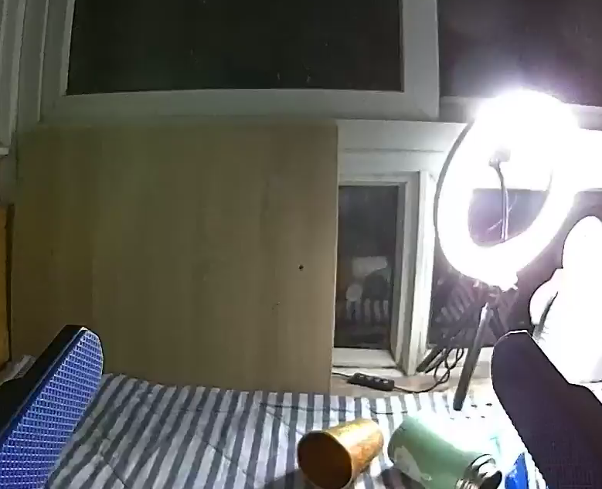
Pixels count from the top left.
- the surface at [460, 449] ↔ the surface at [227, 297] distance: 40.4cm
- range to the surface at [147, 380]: 71.7cm
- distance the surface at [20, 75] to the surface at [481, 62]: 84.6cm
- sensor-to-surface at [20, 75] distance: 74.4cm
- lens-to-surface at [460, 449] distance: 45.4cm
